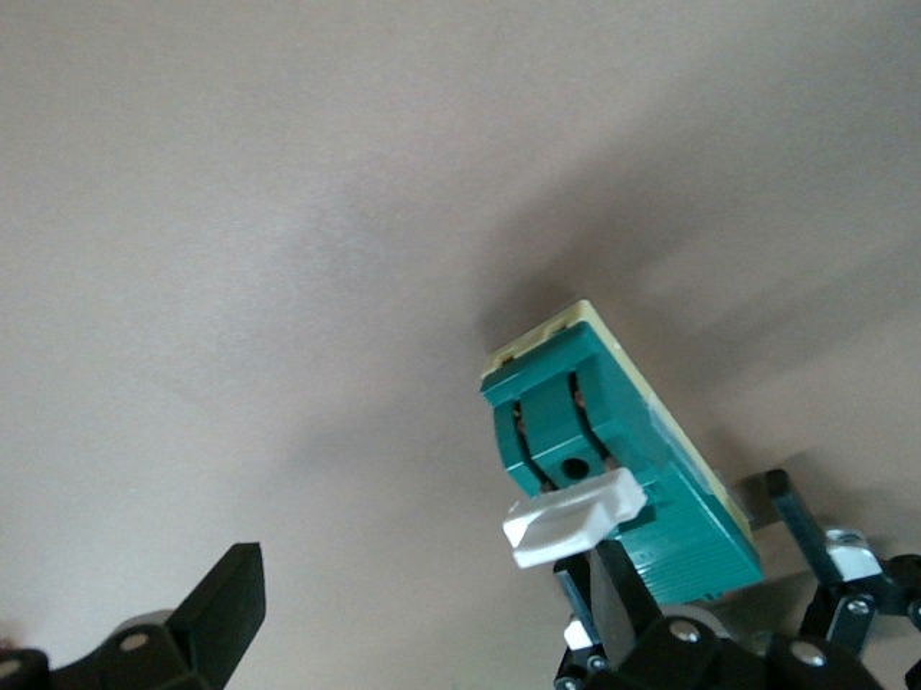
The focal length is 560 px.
How far sideways, vertically and forward or back is the cream-white toggle at pixel (554,525) from the tool tip? Answer in inches. Format: JSON Count right and up and forward as positive.

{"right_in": 1.4, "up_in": 0.5, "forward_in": -0.4}

